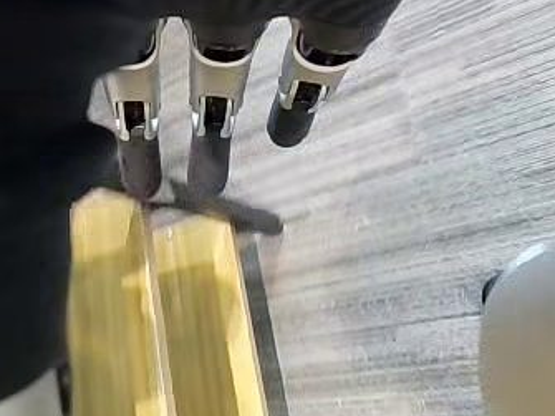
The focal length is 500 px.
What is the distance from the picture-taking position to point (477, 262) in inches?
21.79

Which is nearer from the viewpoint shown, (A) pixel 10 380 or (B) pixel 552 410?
(A) pixel 10 380

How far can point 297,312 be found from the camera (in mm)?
625

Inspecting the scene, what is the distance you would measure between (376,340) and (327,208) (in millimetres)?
160

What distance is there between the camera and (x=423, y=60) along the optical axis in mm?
600

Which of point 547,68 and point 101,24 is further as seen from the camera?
point 547,68

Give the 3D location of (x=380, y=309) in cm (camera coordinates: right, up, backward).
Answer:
(11.1, -11.3, -58.7)

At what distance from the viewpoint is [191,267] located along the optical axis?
579mm

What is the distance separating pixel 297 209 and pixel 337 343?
0.17 metres

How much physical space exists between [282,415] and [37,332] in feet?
2.00

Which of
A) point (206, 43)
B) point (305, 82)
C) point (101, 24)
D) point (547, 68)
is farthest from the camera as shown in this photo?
point (547, 68)

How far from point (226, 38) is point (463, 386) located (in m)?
0.53

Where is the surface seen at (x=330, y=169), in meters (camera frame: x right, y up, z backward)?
(0.062, 0.046, -0.628)

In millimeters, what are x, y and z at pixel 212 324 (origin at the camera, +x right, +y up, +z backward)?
(-73, -132, -562)

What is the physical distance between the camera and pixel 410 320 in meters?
0.57

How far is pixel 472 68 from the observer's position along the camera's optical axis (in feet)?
1.89

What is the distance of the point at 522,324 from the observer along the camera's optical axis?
15.0 centimetres

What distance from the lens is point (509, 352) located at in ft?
0.50

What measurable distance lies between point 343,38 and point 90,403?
383 millimetres

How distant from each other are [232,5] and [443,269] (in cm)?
53.1

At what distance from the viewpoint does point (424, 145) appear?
1.926ft

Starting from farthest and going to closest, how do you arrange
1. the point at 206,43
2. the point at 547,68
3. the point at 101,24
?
the point at 547,68 > the point at 206,43 > the point at 101,24

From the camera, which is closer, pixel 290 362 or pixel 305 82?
pixel 305 82
